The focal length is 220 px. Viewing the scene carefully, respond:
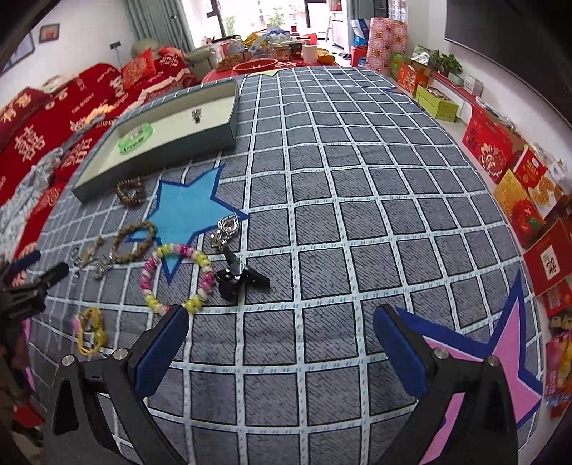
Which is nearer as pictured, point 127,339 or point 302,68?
point 127,339

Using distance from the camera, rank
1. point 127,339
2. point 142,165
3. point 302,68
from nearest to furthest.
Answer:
point 127,339 → point 142,165 → point 302,68

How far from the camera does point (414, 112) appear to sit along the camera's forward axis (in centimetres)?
25.8

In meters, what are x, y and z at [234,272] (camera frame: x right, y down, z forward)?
(-0.030, 0.019, 0.144)

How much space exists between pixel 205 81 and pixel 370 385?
4.122 ft

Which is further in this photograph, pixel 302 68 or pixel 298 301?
pixel 302 68

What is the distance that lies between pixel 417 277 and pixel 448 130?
179.1cm

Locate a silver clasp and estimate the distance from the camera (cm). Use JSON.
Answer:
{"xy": [225, 231], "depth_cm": 17.5}

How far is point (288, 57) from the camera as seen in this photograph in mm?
845

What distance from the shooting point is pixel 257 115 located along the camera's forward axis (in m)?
0.285

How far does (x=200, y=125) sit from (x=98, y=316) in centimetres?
29.7

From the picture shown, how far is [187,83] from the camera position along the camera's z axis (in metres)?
1.713

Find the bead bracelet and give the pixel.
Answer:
(177,277)

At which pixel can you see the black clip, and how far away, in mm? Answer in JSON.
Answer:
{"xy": [238, 277], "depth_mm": 143}

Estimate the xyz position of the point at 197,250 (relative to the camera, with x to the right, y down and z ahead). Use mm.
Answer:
(-67, 5, 170)

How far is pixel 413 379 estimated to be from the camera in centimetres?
6.0

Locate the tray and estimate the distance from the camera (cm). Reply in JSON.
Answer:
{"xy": [161, 150], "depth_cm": 22.2}

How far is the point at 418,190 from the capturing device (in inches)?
7.11

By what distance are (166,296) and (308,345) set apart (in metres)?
0.116

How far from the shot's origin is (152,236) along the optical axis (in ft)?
0.608

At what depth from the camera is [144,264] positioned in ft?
0.576
